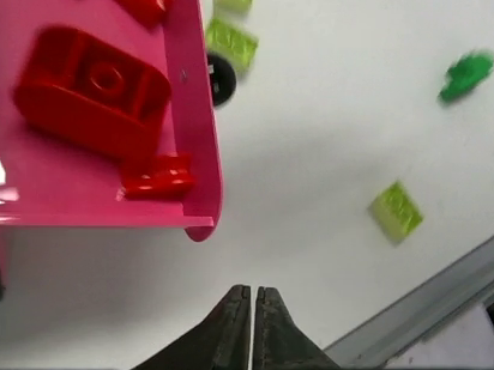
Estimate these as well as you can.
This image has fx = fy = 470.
### Tell me how much farther the gripper must advance to line up with the drawer at (64, 196).
0.071 meters.

### Which side would I find the drawer at (64, 196) on relative to my fingers, left or right?
Left.

